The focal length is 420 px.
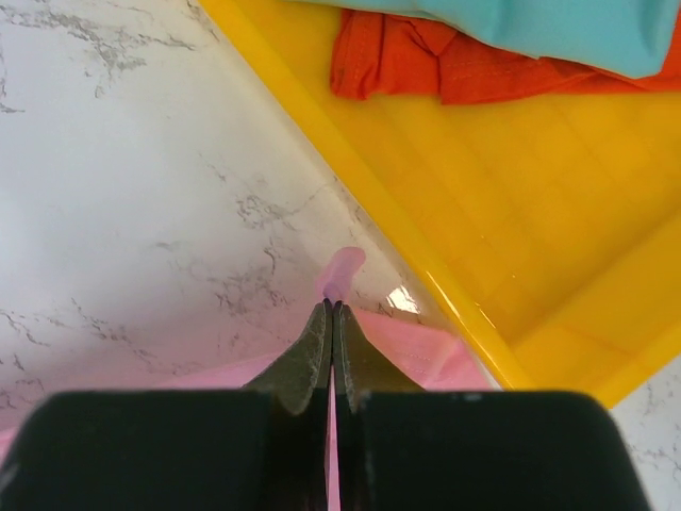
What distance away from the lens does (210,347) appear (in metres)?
0.229

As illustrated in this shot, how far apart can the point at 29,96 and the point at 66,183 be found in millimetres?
52

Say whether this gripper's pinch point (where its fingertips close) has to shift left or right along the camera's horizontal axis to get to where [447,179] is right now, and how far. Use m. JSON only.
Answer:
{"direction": "right", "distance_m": 0.061}

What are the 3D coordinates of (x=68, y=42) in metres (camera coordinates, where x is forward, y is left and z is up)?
(0.225, 0.148, 0.117)

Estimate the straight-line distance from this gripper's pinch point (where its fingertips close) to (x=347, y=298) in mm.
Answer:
80

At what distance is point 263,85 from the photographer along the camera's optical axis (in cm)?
22.6

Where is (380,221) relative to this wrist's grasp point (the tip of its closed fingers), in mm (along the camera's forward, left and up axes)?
(17, -19, 34)

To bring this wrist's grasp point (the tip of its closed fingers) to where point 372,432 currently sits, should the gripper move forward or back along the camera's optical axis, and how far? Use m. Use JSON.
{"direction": "back", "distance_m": 0.116}

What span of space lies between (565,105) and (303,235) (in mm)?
160

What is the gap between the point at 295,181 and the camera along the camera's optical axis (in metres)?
0.227

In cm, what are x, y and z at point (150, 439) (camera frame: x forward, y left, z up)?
(3.2, 1.5, -1.4)

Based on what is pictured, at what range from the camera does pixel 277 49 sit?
22.2 cm

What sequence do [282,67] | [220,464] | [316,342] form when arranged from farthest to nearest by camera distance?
[282,67] → [316,342] → [220,464]

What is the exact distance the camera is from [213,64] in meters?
0.226

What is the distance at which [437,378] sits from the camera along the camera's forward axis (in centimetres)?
22.6

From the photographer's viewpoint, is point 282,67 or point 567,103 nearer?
point 282,67

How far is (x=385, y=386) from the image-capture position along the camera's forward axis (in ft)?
0.257

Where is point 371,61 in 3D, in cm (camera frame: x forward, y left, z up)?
(20.7, -1.7, 9.7)

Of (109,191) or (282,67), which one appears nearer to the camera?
(282,67)

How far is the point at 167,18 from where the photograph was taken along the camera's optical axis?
22.5 cm

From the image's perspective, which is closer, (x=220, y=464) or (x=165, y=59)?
(x=220, y=464)

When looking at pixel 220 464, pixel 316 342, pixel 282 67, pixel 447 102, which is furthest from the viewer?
pixel 447 102

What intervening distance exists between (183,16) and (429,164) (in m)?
0.157

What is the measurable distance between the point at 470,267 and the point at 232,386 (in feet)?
0.480

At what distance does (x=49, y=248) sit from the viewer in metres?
0.228

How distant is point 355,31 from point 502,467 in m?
0.218

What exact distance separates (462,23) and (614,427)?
0.673ft
